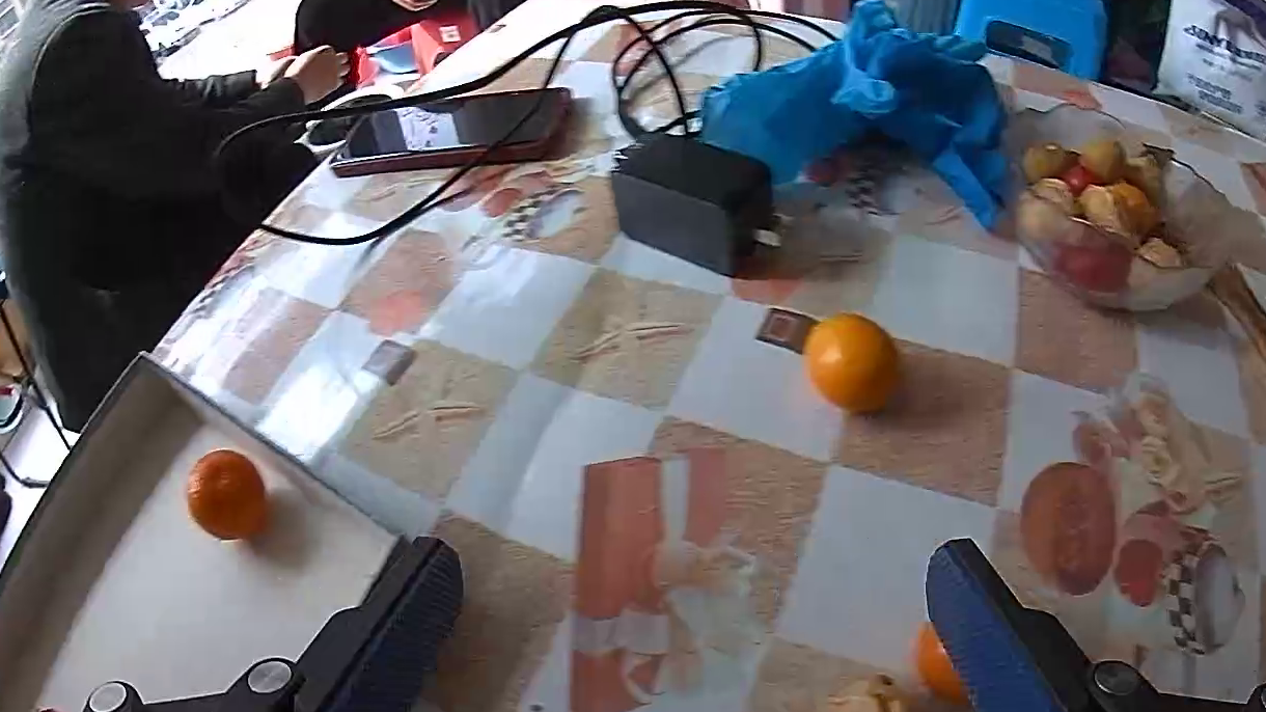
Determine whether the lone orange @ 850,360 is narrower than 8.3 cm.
yes
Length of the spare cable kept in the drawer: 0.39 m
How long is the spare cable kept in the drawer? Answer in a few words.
0.39 m
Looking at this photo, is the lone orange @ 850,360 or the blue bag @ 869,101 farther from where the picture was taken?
the blue bag
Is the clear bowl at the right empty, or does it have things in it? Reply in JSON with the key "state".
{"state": "has things in it"}
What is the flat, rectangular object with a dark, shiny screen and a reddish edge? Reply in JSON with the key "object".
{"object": "phone"}
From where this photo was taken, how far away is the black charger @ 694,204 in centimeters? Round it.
26 cm
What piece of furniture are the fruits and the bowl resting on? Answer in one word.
Table
